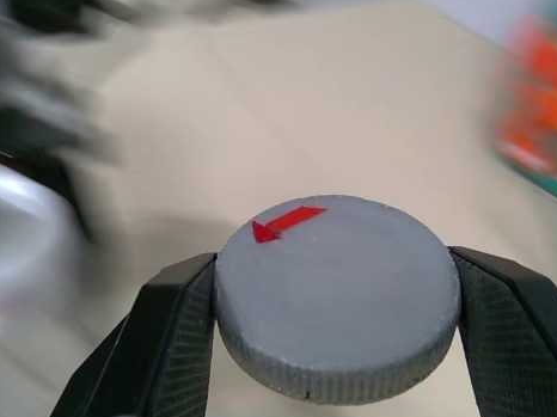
What's the camera's distance to the round grey lid at (336, 298) (inches)? Return JSON.
=> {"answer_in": 3.5}
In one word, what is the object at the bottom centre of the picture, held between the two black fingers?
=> Lid
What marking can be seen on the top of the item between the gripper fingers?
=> There is a red arrow on its flat top.
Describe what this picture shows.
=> A black gripper holds a round grey lid with a red arrow on it above a pale surface, with blurry objects in the background.
